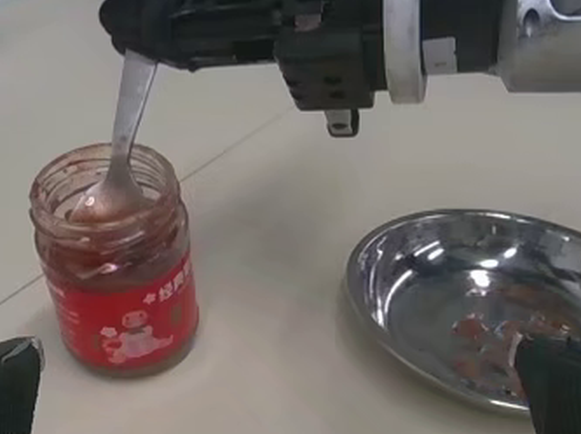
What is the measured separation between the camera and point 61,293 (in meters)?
0.253

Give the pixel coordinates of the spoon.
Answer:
[123, 138]

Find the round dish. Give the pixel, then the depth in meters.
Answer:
(519, 302), 0.323 meters

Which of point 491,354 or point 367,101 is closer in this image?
point 367,101

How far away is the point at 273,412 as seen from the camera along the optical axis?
0.259 meters

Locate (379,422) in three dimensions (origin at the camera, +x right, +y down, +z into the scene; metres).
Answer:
(0.034, 0.078, 0.258)

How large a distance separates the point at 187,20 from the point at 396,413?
164 mm

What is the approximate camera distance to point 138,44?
0.825ft

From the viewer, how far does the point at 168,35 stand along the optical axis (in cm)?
24.5

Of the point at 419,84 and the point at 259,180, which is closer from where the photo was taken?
the point at 419,84

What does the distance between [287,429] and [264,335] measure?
2.16 inches

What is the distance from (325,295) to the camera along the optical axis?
1.066 feet

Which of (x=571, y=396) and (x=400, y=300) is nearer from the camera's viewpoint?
(x=571, y=396)

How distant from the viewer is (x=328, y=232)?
373mm

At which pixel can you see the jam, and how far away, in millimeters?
[114, 272], 241 millimeters

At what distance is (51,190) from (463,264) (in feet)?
0.639

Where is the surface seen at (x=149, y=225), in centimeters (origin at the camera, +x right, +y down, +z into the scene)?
(-5.0, 0.3, 24.2)

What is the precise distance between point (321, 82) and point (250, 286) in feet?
0.409

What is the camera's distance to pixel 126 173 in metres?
0.252

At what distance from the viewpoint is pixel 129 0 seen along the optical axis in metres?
0.253
